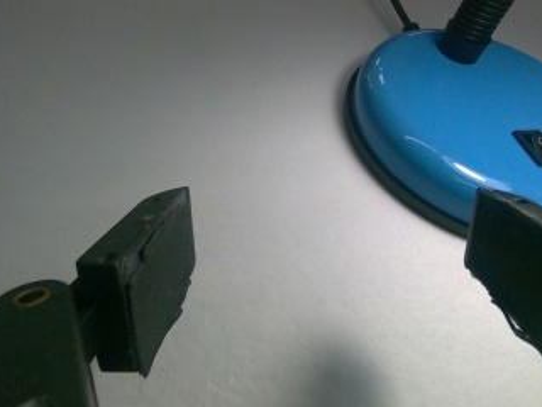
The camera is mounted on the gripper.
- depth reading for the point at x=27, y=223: 131 mm.
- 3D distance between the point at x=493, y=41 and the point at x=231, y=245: 194 mm.
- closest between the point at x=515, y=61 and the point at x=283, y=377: The point at x=283, y=377.
